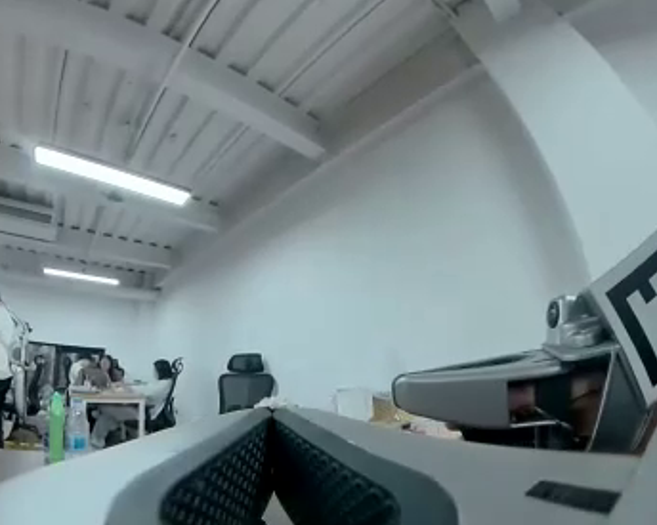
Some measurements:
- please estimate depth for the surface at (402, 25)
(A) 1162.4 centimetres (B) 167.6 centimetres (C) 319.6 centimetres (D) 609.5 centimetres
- B
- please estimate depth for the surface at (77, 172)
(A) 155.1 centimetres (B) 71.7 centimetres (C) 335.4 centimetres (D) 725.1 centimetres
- A
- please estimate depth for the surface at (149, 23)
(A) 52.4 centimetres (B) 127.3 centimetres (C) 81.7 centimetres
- B
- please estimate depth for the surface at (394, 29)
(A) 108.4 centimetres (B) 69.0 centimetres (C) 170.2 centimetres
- C
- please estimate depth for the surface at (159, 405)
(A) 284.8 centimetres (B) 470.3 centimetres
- A
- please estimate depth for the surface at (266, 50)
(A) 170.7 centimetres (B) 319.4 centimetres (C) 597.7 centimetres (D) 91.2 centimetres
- A
